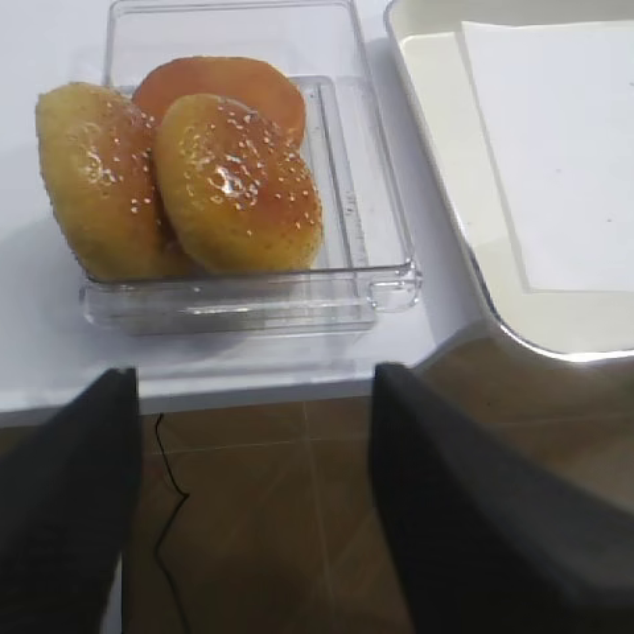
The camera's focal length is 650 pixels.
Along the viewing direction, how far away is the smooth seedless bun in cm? Estimated at 35.6 cm.
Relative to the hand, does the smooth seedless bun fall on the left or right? From what I can see, left.
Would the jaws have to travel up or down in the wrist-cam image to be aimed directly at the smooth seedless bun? Shift up, then it points at the smooth seedless bun.
